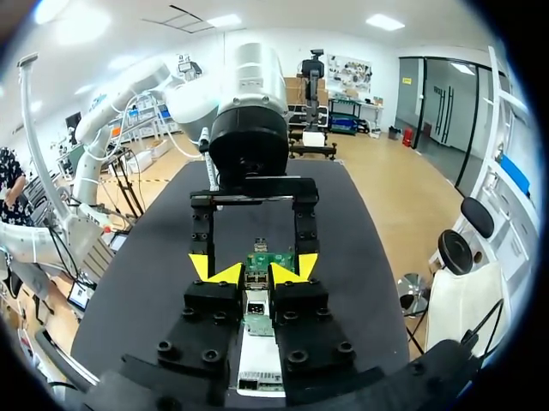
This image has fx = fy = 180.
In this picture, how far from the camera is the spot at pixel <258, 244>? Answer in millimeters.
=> About 203mm
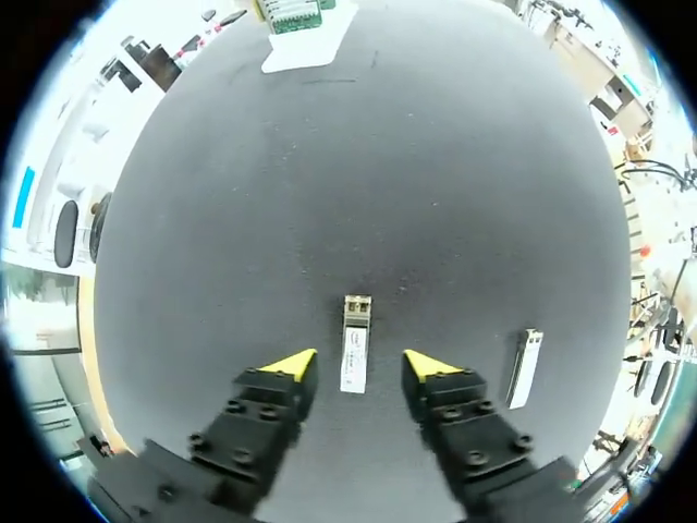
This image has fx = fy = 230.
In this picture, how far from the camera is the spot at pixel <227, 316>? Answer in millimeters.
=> About 132mm
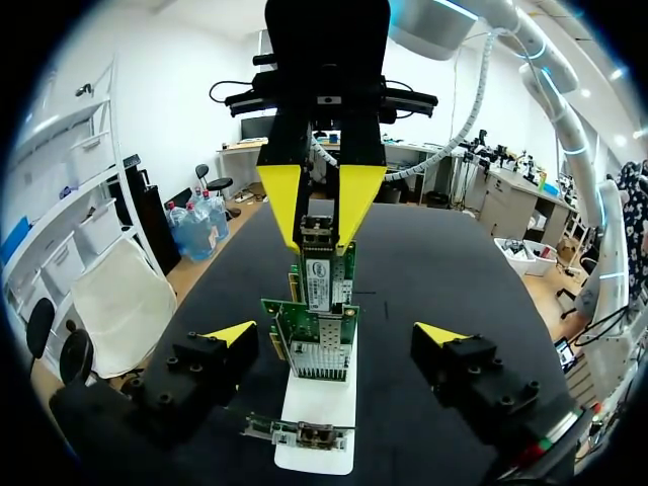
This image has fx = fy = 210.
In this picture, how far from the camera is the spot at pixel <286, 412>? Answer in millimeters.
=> About 177mm
